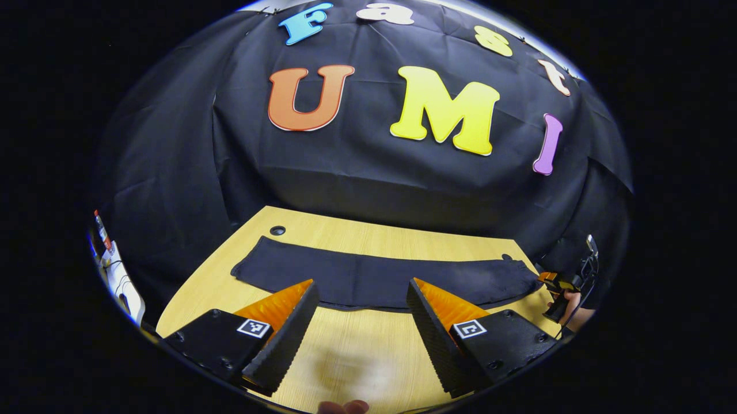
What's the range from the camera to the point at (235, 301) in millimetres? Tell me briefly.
The camera is 270mm from the point at (235, 301).
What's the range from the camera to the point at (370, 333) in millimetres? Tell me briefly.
The camera is 275mm from the point at (370, 333).
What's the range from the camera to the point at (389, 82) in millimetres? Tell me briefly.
The camera is 427mm from the point at (389, 82).
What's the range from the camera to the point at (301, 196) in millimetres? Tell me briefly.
The camera is 648mm from the point at (301, 196).
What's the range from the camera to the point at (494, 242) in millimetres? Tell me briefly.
The camera is 620mm from the point at (494, 242).
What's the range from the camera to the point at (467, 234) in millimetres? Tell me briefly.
The camera is 665mm from the point at (467, 234).
